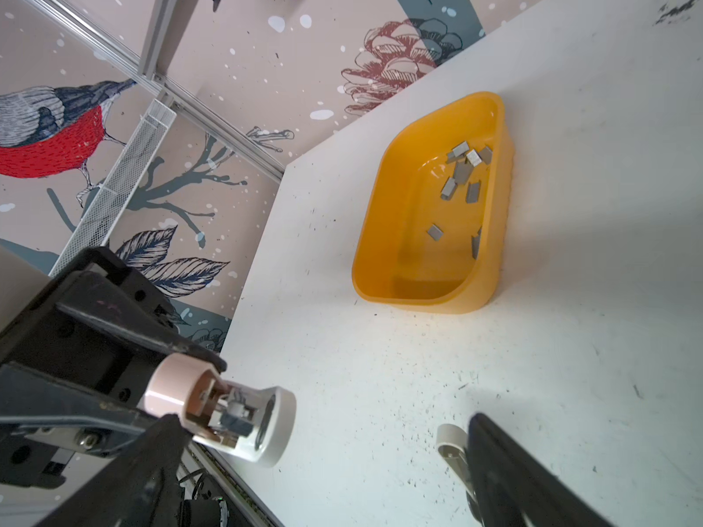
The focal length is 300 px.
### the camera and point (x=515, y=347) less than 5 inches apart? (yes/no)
No

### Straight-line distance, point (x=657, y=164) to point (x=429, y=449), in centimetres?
The distance is about 30.5 centimetres.

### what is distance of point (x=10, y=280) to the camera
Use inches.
Depth: 4.7 inches.

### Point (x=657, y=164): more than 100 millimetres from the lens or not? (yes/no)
Yes

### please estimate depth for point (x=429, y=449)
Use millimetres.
299 millimetres or so.

